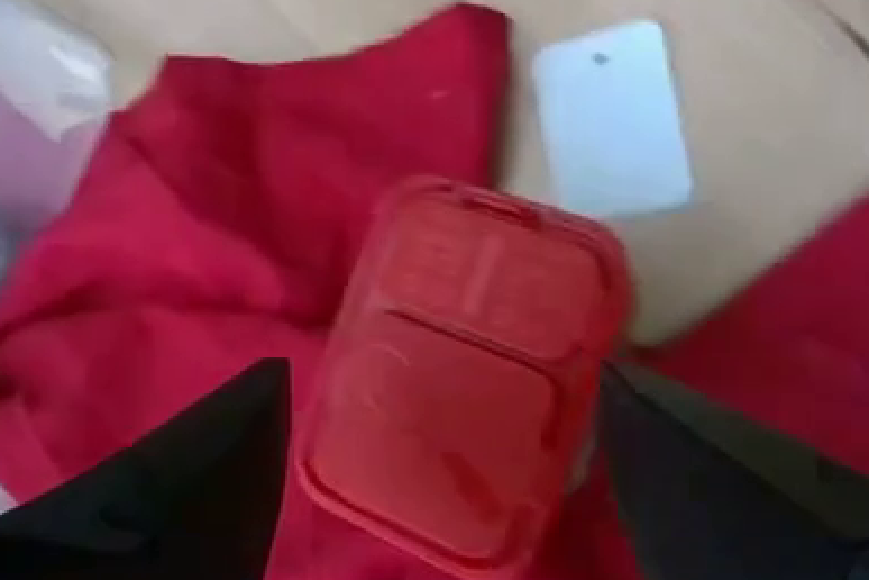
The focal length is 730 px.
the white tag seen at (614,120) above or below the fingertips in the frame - Above.
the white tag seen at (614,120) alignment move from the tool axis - Right by 2.4 inches, up by 1.0 inches.
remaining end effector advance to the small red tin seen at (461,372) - 0.5 inches.
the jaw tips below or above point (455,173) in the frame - Below.
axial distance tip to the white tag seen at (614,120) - 4.0 inches.
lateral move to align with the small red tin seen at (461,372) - Right by 0.3 inches.
